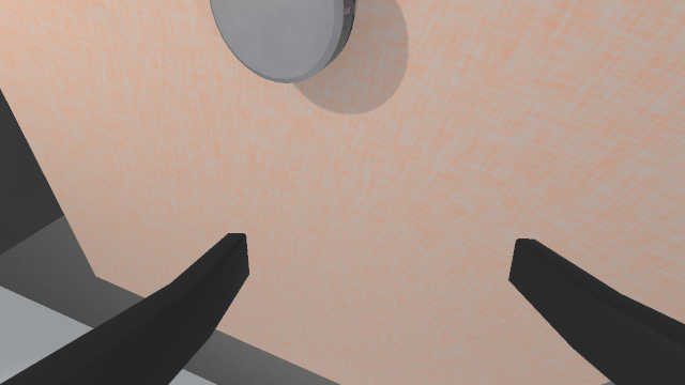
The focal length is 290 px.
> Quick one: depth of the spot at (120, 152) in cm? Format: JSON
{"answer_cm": 33.3}
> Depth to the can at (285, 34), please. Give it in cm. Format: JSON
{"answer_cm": 17.3}
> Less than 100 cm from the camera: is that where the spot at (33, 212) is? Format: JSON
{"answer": true}
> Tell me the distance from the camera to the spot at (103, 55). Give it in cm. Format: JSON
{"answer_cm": 26.2}
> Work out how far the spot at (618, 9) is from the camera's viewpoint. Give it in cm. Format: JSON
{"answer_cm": 15.3}
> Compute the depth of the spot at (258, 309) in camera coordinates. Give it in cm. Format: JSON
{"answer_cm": 46.1}
